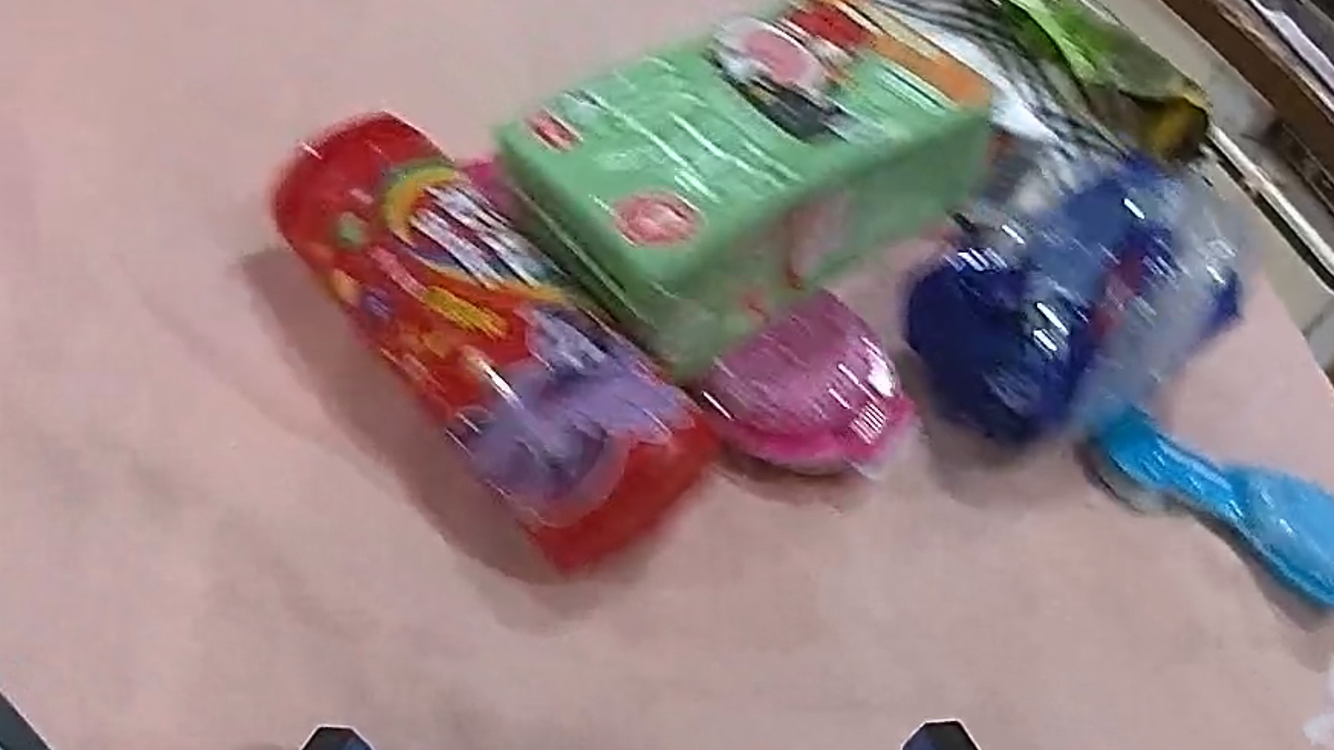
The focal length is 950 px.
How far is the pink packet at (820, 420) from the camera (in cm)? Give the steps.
Actual size ≈ 3.1 cm
Opposite edges: (759, 333), (857, 473)
Apparent size = √((857 − 759)² + (473 − 333)²) = 171 px
Distance from the camera = focal length × actual size / apparent size = 950 × 3.1 / 171 = 17.2 cm
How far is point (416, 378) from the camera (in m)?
0.147
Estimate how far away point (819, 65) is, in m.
0.162
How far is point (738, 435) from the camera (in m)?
0.167
